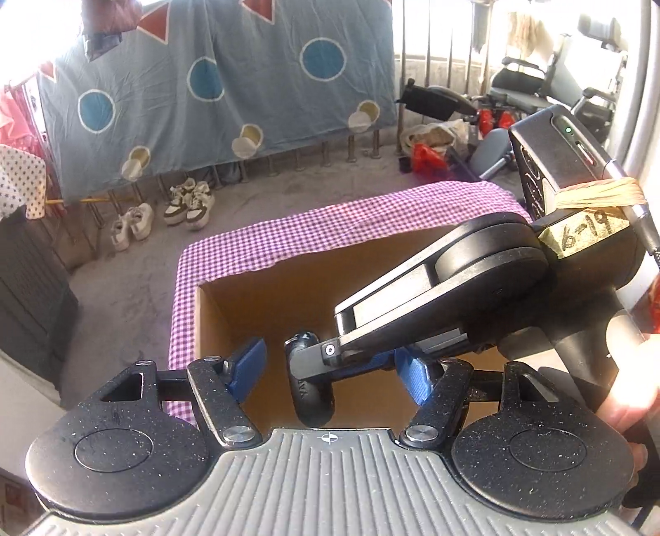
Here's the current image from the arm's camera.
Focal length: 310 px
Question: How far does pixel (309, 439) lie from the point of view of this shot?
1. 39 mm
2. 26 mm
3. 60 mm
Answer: 3

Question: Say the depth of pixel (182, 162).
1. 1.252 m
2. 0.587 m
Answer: 1

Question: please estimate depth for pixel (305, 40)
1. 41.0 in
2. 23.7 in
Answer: 1

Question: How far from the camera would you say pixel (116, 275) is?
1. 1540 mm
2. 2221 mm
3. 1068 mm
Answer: 3

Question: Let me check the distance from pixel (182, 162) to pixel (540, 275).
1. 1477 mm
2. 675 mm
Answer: 1

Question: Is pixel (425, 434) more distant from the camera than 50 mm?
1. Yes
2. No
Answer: 1

